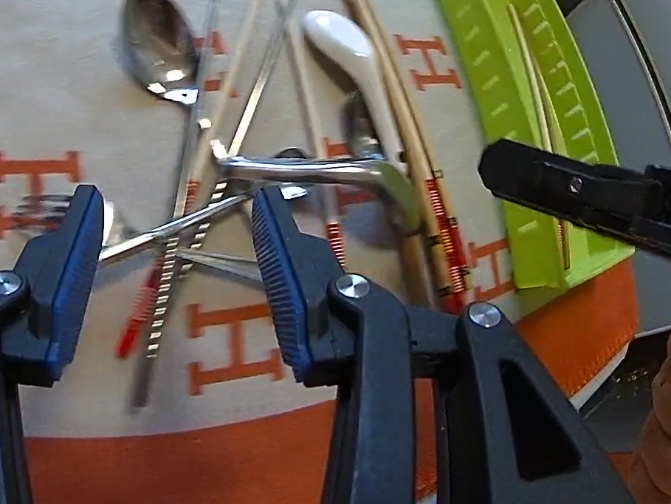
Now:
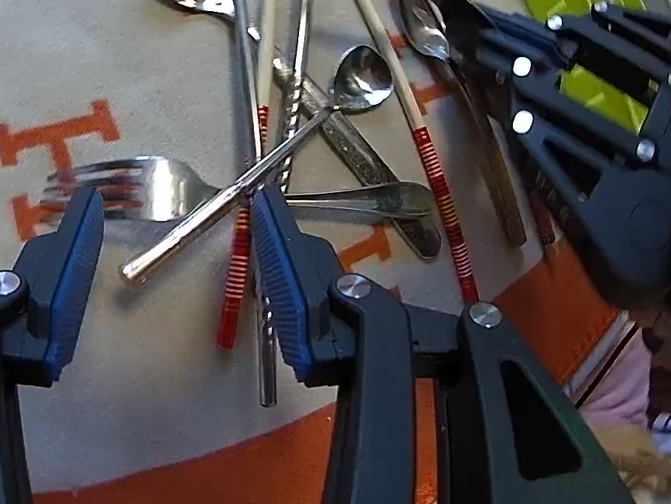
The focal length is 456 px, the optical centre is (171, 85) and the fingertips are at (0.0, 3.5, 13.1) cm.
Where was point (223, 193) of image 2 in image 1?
[145, 238]
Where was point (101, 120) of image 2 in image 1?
[70, 166]
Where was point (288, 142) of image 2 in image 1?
[208, 211]
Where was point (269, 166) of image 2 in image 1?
[186, 226]
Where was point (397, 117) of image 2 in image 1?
[314, 211]
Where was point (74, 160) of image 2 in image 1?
[44, 189]
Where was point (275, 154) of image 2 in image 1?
[193, 218]
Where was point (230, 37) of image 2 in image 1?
[186, 123]
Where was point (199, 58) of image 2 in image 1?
[157, 135]
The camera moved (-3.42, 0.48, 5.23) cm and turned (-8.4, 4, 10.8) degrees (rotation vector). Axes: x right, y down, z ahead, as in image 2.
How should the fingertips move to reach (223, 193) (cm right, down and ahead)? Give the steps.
Same point in image 1: (145, 238)
Lens distortion: small
Corrected for the turn = (145, 238) rotated by (8.4, -4, -10.8) degrees = (137, 172)
Shift in x = 137 - 223 = -86 px
Pixels from centre = 137 - 171 = -34 px
Depth = (focal length * move right - pixels from centre * move ahead) / shift = (456 * (-3.42) - (-34) * 5.23) / (-86) = (-1559.52 - (-177.82)) / (-86) = -1381.7 / (-86) = 16.1 cm
Right of the camera = (x - centre x) * depth / focal length = (223 - 171) * 16.1 / 456 = 1.8 cm
Down from the camera = (y - centre y) * depth / focal length = (193 - 85) * 16.1 / 456 = 3.8 cm
Offset = (right, down, depth) - fingertips = (1.8, 3.8, 16.1) - (0.0, 3.5, 13.1) = (1.8, 0.3, 3.0) cm
If I closed now, would that point be between the fingertips? no
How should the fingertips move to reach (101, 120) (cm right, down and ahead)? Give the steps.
Same point in image 1: (70, 166)
Lens distortion: small
Corrected for the turn = (70, 166) rotated by (8.4, -4, -10.8) degrees = (49, 120)
Shift in x = 49 - 101 = -52 px
Pixels from centre = 49 - 171 = -122 px
Depth = (focal length * move right - pixels from centre * move ahead) / shift = (456 * (-3.42) - (-122) * 5.23) / (-52) = (-1559.52 - (-638.06)) / (-52) = -921.46 / (-52) = 17.7 cm
Right of the camera = (x - centre x) * depth / focal length = (101 - 171) * 17.7 / 456 = -2.7 cm
Down from the camera = (y - centre y) * depth / focal length = (120 - 85) * 17.7 / 456 = 1.4 cm
Offset = (right, down, depth) - fingertips = (-2.7, 1.4, 17.7) - (0.0, 3.5, 13.1) = (-2.7, -2.1, 4.6) cm
If I closed now, would that point be between the fingertips? no
